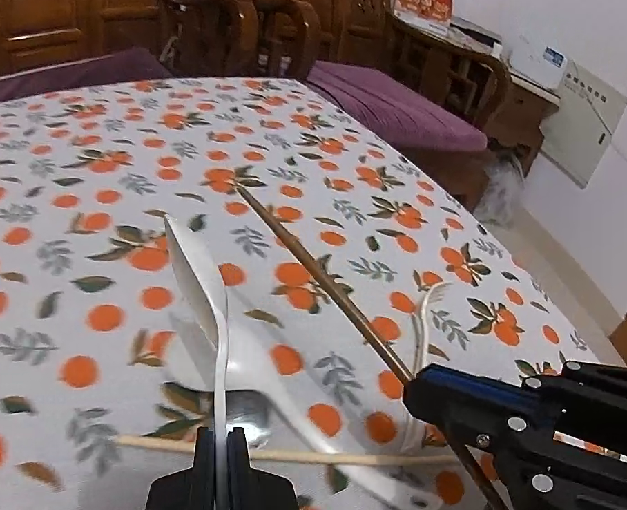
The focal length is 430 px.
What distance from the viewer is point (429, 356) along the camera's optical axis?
0.893 ft

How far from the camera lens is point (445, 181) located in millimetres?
1117

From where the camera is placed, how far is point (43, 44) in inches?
34.08

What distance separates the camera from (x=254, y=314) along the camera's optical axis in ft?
0.843

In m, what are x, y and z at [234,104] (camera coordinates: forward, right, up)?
(0.529, -0.094, 0.201)

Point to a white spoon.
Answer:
(205, 307)

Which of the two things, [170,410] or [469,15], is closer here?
[170,410]

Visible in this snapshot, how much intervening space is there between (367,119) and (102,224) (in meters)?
0.714

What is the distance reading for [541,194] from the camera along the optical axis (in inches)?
63.04

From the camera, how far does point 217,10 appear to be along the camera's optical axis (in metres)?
0.709

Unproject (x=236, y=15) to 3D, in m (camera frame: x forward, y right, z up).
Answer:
(0.645, -0.106, 0.419)

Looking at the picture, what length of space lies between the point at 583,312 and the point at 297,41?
138.4 centimetres

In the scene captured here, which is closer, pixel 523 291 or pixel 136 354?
pixel 136 354

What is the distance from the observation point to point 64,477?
0.483 feet

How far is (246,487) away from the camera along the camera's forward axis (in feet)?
0.284

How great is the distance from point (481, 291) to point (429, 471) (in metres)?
0.186

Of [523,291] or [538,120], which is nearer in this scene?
[523,291]

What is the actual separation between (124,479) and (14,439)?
6.0 cm
